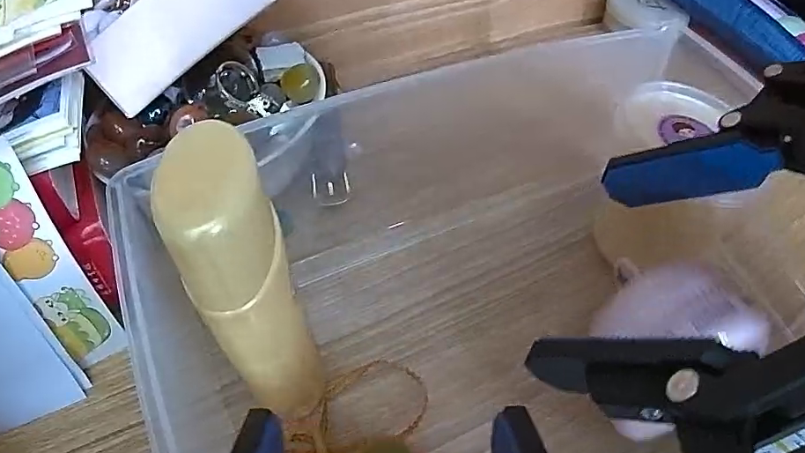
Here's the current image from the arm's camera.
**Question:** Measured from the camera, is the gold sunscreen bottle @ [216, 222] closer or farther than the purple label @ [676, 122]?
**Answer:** Closer.

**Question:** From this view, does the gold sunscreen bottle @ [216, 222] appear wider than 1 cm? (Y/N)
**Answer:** Y.

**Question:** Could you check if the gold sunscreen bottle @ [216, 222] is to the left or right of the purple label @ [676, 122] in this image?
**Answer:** Left.

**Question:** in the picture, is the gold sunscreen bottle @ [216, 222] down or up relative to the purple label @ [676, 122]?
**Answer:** Down.

